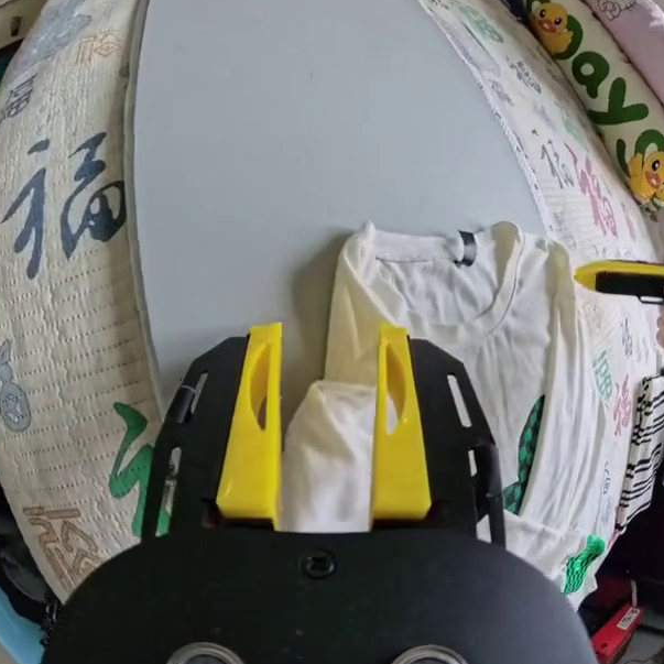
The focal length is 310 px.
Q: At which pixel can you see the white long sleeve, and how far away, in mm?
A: (x=455, y=333), 247 mm
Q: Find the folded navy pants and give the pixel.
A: not in the image
